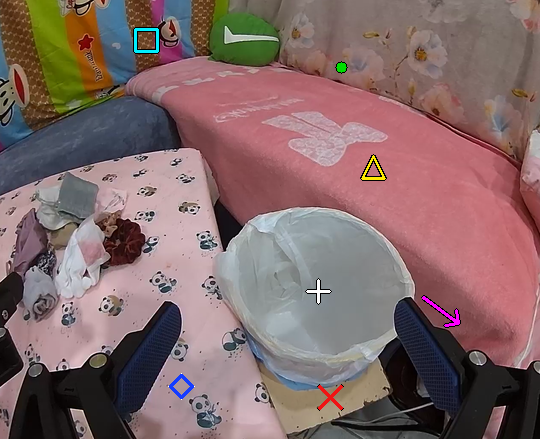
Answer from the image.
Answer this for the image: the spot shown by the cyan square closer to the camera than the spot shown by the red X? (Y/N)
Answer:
N.
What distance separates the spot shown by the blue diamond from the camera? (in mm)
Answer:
219 mm.
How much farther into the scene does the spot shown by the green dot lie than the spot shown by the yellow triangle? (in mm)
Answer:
487 mm.
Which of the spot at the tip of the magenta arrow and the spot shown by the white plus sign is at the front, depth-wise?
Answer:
The spot at the tip of the magenta arrow.
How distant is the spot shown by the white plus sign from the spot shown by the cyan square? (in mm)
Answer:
1157 mm.
